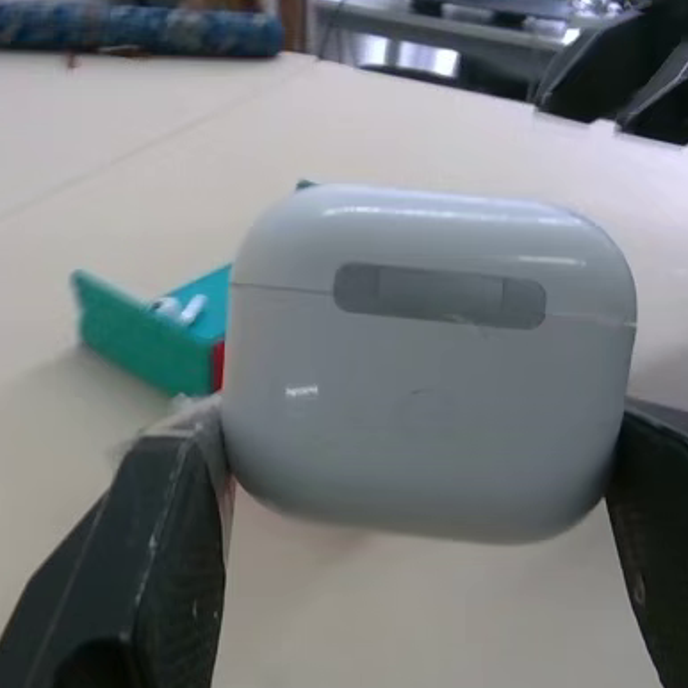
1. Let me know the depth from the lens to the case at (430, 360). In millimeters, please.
86 millimeters, roughly.
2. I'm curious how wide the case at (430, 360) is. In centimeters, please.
Somewhere near 5.0 centimeters.
